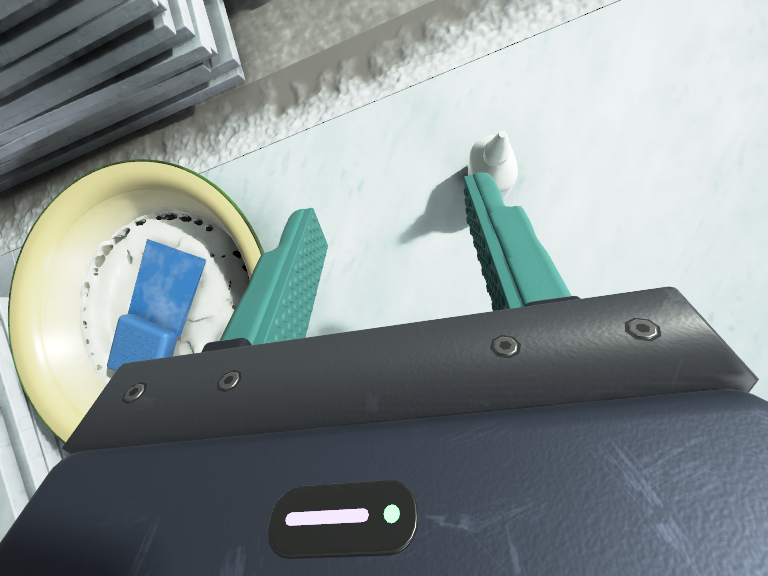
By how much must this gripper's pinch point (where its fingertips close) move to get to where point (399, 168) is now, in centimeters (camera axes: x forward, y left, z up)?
(9.7, -0.8, 5.1)

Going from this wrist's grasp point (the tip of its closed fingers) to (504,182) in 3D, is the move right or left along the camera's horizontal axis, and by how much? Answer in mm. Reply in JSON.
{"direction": "right", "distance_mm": 64}

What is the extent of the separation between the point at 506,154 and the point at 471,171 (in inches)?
1.17

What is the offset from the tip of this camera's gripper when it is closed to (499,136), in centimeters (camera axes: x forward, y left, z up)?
(1.8, -5.1, 4.0)

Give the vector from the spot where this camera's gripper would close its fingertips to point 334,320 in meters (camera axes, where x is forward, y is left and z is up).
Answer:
(0.103, 0.038, -0.054)

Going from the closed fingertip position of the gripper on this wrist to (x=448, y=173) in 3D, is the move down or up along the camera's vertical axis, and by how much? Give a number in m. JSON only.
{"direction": "up", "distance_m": 0.045}

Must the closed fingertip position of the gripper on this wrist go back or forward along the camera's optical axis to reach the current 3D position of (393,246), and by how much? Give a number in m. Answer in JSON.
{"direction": "forward", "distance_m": 0.096}

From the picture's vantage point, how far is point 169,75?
25.7 centimetres

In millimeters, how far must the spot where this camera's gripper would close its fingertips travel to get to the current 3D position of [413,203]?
99

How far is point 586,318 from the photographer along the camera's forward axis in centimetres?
6.0

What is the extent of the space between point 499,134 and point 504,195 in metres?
0.055

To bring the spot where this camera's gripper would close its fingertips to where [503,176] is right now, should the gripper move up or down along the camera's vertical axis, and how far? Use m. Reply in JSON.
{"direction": "up", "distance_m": 0.030}

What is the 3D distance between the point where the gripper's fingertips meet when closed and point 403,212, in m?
0.098

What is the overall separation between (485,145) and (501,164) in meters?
0.015

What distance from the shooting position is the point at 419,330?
0.066 m

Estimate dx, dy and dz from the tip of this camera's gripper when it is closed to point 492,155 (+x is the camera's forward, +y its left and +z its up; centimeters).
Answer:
(3.3, -5.2, 3.6)

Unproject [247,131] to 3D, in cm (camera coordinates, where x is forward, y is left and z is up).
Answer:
(27.3, 10.4, 11.9)

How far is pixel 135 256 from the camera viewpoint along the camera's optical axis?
10.07 inches

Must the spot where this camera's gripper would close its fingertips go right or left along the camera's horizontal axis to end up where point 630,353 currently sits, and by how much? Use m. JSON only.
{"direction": "right", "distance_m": 0.034}

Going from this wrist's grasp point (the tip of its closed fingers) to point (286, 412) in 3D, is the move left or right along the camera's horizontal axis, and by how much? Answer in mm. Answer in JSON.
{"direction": "left", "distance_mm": 19}
